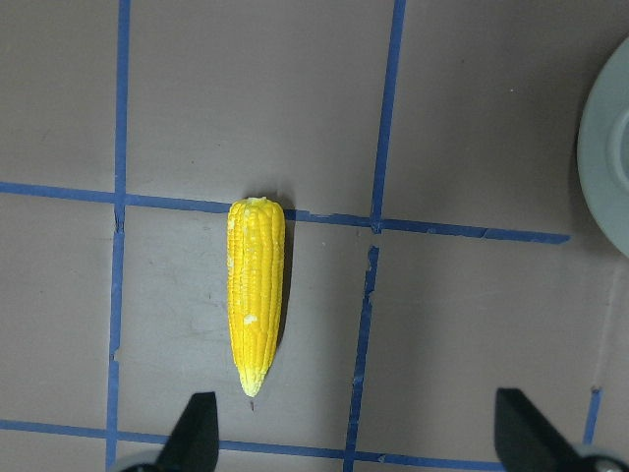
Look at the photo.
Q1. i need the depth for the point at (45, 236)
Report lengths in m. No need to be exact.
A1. Around 0.43 metres.

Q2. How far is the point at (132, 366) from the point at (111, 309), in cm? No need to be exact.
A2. Close to 6 centimetres.

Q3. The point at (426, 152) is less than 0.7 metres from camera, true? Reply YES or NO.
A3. YES.

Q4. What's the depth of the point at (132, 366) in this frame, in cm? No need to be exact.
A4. Roughly 45 centimetres from the viewpoint.

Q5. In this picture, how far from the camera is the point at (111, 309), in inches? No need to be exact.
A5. The camera is 17 inches from the point at (111, 309).

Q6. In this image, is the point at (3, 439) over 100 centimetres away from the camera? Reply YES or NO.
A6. NO.

